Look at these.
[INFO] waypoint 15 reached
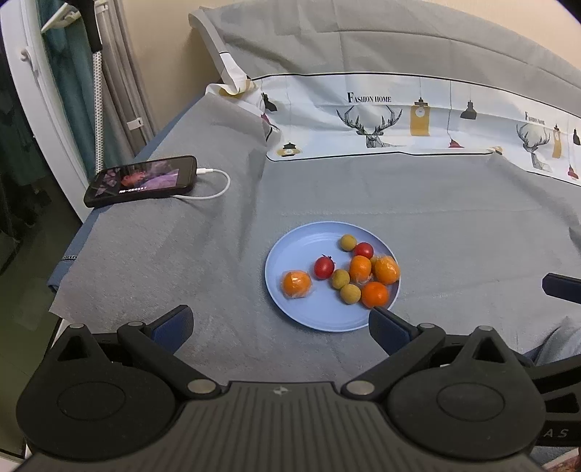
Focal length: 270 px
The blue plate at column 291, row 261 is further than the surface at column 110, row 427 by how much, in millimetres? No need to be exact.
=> 369
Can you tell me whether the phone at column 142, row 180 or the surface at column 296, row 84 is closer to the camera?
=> phone at column 142, row 180
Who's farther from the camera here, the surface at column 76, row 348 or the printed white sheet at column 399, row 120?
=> printed white sheet at column 399, row 120
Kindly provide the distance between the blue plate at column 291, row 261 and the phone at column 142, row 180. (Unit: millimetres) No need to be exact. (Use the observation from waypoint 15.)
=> 243
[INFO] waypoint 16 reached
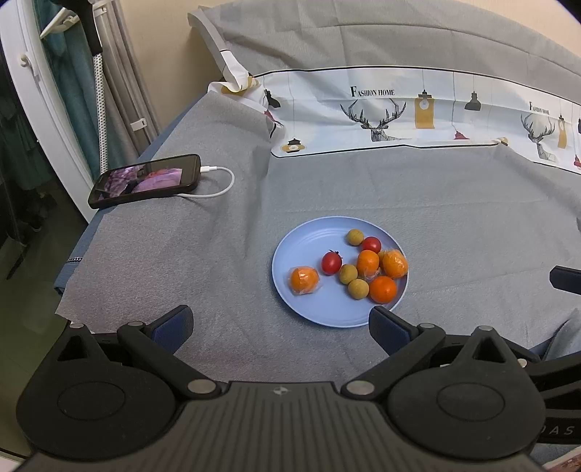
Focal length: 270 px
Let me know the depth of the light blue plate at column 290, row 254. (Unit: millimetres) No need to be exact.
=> 407
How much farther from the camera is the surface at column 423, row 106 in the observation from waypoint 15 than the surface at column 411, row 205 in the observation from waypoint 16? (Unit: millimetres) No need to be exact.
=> 137
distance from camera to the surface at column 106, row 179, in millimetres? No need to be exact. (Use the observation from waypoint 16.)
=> 317
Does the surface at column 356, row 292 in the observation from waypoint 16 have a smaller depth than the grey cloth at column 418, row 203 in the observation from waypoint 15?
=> Yes.
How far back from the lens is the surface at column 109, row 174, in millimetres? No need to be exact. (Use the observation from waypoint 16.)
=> 324
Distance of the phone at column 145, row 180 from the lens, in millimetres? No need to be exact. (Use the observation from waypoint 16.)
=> 312
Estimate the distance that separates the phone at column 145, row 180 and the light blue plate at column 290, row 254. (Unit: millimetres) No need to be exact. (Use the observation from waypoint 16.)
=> 233
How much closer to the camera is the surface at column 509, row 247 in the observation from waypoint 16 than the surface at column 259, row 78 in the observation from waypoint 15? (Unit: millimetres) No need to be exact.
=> 233
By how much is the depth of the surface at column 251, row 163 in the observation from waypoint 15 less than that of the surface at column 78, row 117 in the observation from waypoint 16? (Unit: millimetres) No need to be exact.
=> 136
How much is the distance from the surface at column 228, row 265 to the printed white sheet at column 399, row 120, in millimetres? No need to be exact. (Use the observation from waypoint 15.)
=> 620
